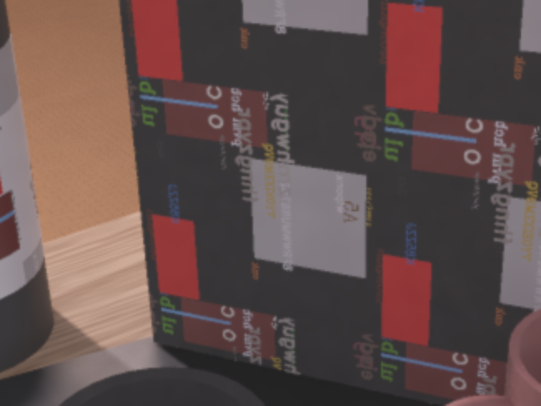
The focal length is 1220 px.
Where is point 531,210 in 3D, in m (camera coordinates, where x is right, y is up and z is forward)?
(0.103, -0.003, 0.487)

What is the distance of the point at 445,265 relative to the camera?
51.4 cm

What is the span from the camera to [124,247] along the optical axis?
685mm

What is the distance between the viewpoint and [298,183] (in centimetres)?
52.3

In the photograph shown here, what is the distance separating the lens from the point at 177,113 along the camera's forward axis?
531mm

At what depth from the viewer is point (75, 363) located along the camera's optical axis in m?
0.586

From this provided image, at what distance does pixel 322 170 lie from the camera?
20.31 inches

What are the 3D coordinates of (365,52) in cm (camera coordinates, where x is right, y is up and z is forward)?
(3.7, 5.9, 48.4)

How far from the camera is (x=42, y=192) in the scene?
2.230m

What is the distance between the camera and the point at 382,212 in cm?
51.4

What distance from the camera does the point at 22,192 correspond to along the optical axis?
0.564 metres
